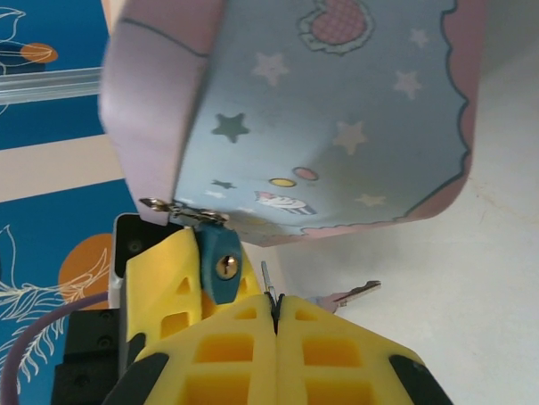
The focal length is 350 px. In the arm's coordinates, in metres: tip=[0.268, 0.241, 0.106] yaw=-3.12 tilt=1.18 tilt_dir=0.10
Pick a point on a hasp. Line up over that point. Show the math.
Hasp: at (182, 210)
Going straight down, the gripper lands at: (520, 234)
Error right in the picture ≈ -0.055 m
Error up in the picture ≈ 0.004 m
Picture right, in the arm's axes = (cos(yaw), sin(yaw)) = (cos(-3.12), sin(-3.12)) = (-1.000, -0.022)
Picture up, in the arm's axes = (-sin(yaw), cos(yaw)) = (0.022, -1.000)
Move = error right × picture right + error up × picture up = -0.055 × (-1.000, -0.022) + 0.004 × (0.022, -1.000) = (0.055, -0.003) m
New position = tip + move = (0.268, 0.241) + (0.055, -0.003) = (0.323, 0.238) m
Length of the move = √(0.055² + (-0.003)²) = 0.055 m
Lined up to begin with (within 0.02 m)? 0.055 ≥ 0.02, so no
